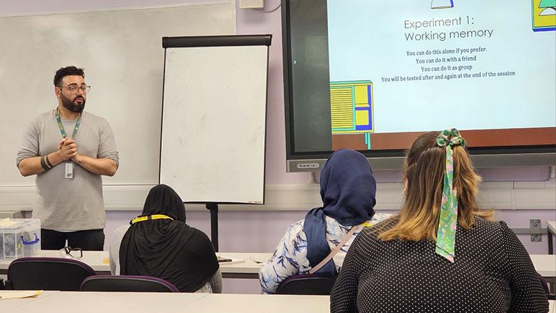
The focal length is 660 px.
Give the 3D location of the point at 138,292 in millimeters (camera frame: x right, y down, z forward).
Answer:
(-521, 508, 2469)

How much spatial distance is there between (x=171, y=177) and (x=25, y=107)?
4.85 feet

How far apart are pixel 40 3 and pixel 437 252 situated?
15.2 ft

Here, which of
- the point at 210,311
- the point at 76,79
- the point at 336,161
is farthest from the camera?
the point at 76,79

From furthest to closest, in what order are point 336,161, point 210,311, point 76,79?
point 76,79, point 336,161, point 210,311

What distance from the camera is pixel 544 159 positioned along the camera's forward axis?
4359mm

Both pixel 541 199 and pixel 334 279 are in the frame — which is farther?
pixel 541 199

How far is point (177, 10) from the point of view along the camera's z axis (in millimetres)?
5070

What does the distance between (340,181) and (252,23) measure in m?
2.72

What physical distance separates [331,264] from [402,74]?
2.42 m

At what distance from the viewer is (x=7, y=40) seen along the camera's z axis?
17.6 feet

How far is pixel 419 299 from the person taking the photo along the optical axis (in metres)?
1.64

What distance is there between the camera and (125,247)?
9.14 feet

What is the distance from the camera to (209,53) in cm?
482

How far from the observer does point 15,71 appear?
5363 millimetres

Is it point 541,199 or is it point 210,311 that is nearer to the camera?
point 210,311

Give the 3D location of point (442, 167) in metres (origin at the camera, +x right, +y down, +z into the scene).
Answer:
(0.43, 0.03, 1.71)

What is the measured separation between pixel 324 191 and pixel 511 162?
2261 mm

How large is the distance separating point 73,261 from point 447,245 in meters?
1.79

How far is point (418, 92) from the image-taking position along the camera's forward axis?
456 centimetres

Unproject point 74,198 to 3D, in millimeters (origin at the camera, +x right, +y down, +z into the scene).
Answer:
(-1328, 275, 4316)

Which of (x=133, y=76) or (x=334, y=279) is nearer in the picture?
(x=334, y=279)

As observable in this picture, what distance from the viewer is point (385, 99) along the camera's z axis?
4602mm
